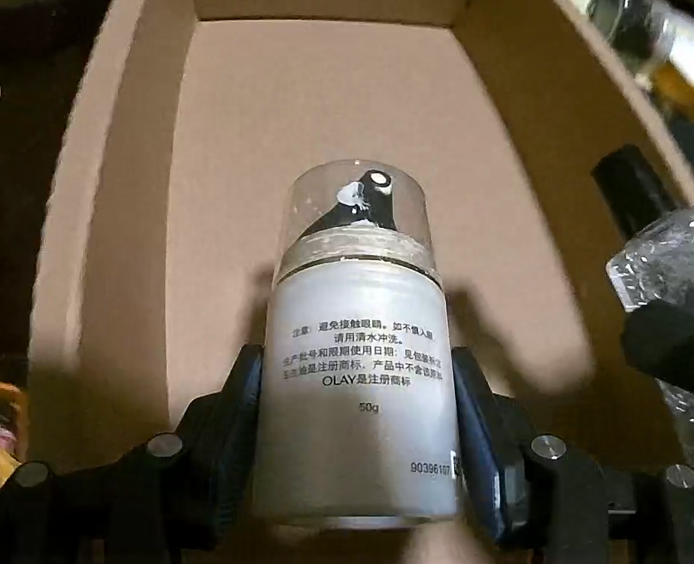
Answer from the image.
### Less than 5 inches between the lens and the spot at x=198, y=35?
Nope.

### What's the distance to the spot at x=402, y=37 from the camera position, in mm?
The spot at x=402, y=37 sits about 298 millimeters away.

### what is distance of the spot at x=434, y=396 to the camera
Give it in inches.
The camera is 3.6 inches from the spot at x=434, y=396.

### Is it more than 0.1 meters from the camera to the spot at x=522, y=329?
Yep.

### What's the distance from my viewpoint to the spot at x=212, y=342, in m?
0.188 meters.

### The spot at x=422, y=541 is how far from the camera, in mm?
The camera is 166 millimeters from the spot at x=422, y=541.

